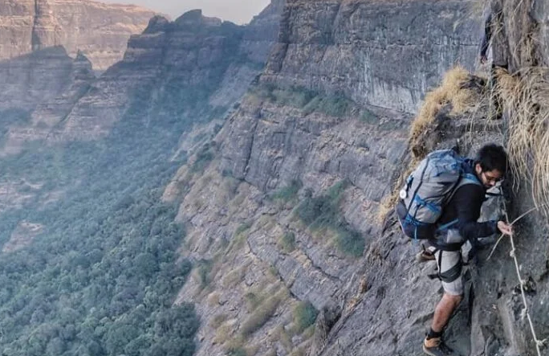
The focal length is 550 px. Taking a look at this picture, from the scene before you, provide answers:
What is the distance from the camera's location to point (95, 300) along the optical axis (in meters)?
43.2

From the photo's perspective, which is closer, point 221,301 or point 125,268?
point 221,301

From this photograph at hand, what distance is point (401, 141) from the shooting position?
36547 millimetres

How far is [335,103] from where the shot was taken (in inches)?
1826

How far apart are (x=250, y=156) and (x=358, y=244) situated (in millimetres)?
20899

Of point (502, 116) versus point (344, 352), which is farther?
point (344, 352)

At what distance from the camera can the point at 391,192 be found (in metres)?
9.32

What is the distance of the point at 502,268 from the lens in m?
4.81

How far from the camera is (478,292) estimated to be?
511 centimetres

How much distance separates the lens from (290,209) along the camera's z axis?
41947 mm

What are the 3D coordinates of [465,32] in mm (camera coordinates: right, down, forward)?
(11539, -8797, 32961)

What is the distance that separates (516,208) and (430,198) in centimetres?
71

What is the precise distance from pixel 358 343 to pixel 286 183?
38.4m

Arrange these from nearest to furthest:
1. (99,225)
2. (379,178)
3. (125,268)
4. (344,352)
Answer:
1. (344,352)
2. (379,178)
3. (125,268)
4. (99,225)

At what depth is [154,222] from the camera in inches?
2065

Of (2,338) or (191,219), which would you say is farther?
(191,219)

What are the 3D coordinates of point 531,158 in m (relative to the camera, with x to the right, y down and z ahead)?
(2.06, -0.16, 4.38)

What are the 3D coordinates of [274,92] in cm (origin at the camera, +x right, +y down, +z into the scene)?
(5, -848, 5457)

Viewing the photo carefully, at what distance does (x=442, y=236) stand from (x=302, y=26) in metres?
50.0

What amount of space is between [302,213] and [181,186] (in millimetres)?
21690

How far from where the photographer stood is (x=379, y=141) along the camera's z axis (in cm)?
3862

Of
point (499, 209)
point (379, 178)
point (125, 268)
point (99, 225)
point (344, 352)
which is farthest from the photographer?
point (99, 225)

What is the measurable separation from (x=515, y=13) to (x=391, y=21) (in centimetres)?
3694
